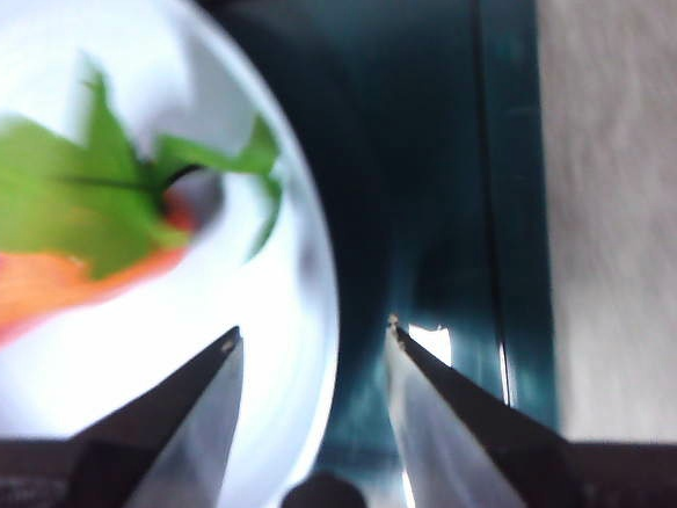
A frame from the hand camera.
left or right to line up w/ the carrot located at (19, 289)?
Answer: For the carrot located at (19, 289), it's left.
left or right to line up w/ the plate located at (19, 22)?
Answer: For the plate located at (19, 22), it's left.
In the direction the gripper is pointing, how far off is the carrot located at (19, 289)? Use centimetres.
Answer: The carrot located at (19, 289) is 5.6 centimetres ahead.
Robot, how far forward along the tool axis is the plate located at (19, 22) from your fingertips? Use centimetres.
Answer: I'd say 9.0 centimetres.
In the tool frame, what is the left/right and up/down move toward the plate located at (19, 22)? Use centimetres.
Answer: The gripper should go 10.2 centimetres to the left and 7.6 centimetres up.
